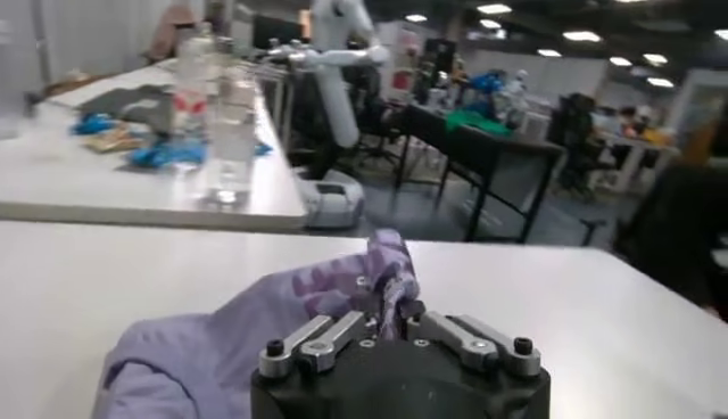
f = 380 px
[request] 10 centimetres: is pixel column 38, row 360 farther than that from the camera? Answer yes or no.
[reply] Yes
